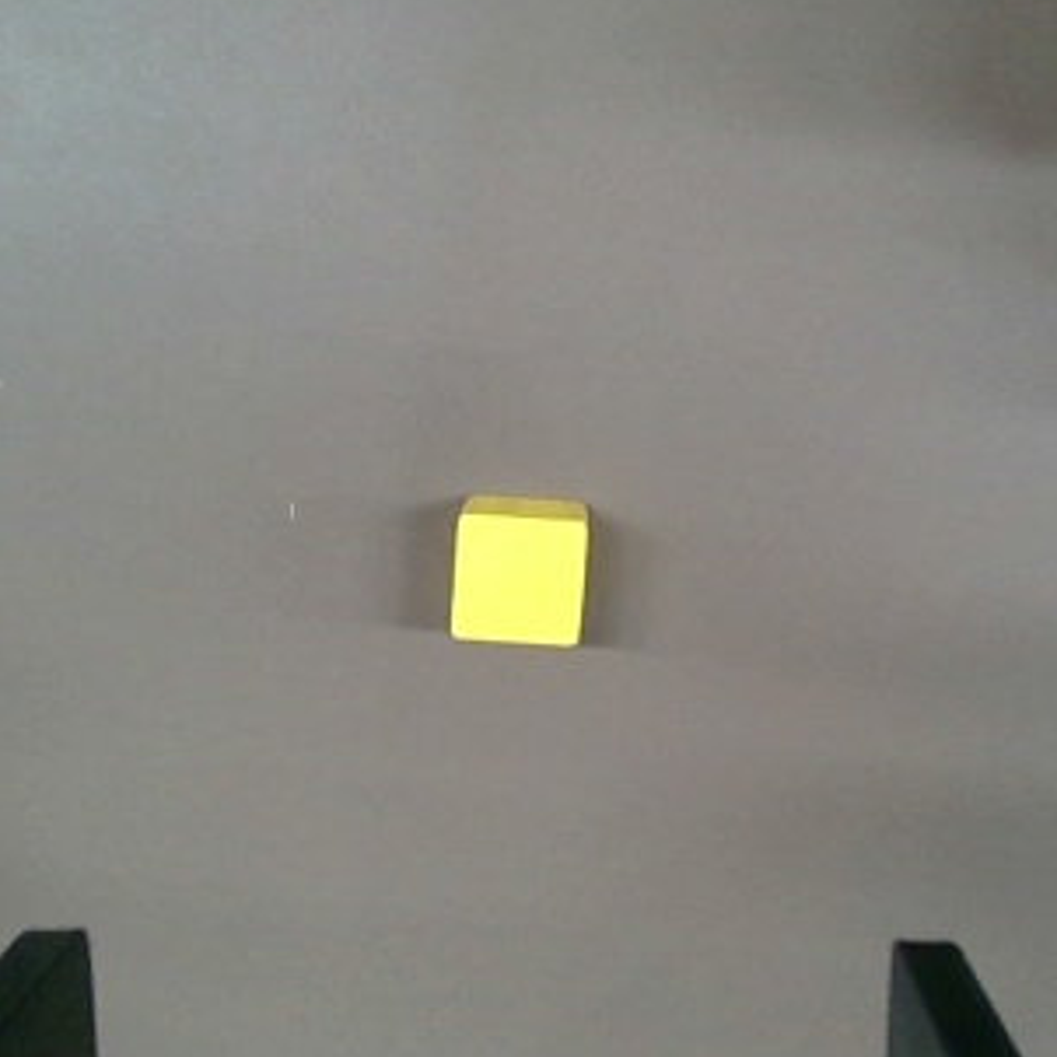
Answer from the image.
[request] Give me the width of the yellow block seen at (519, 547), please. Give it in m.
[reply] about 0.05 m
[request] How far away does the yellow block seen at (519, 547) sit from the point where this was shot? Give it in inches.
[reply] about 20 in
